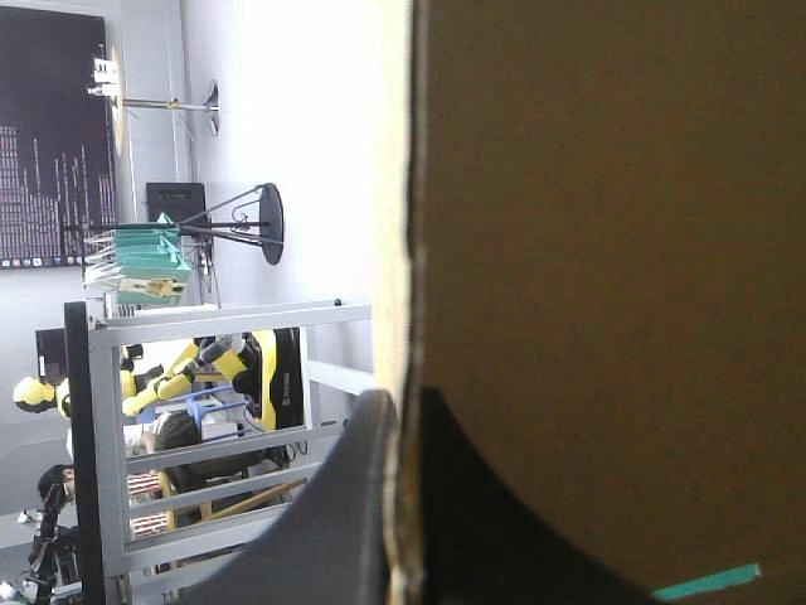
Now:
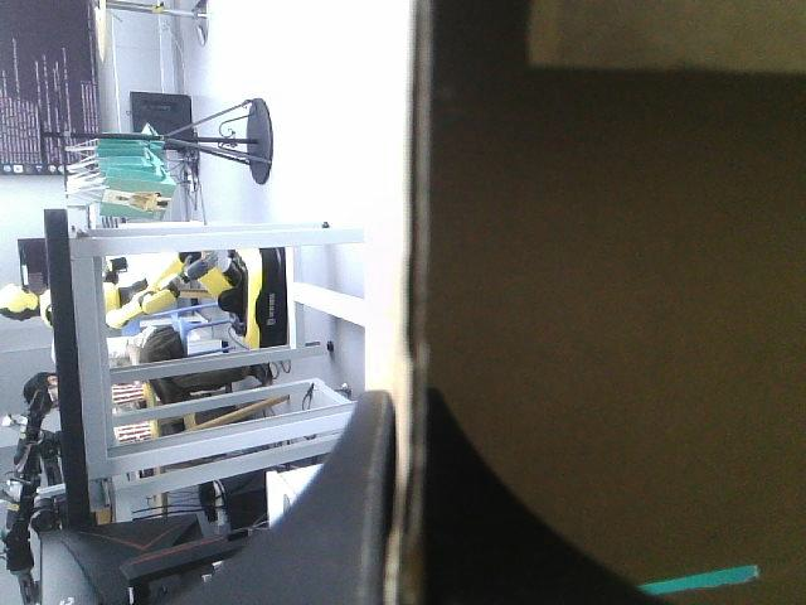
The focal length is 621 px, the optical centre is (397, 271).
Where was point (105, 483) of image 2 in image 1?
[121, 580]
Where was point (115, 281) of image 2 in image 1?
[131, 369]
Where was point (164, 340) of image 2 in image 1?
[179, 427]
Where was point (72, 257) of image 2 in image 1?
[90, 348]
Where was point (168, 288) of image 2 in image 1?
[183, 372]
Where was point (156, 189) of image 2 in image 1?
[172, 275]
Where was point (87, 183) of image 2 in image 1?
[104, 273]
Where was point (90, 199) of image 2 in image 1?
[106, 289]
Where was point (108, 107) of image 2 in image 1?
[125, 199]
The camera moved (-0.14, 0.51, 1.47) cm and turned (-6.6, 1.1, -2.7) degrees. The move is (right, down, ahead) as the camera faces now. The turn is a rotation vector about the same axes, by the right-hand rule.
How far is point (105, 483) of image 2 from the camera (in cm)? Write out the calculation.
Match in image 1: (121, 580)
Lens distortion: small
Corrected for the turn = (121, 580) rotated by (6.6, -1.1, 2.7) degrees = (108, 485)
Shift in x = 108 - 105 = 3 px, too small to triangulate
Depth ≈ 125.5 cm
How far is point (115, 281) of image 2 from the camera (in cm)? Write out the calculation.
Match in image 1: (131, 369)
Lens distortion: small
Corrected for the turn = (131, 369) rotated by (6.6, -1.1, 2.7) degrees = (117, 284)
Shift in y = 284 - 281 = 3 px, too small to triangulate
Depth ≈ 243.1 cm
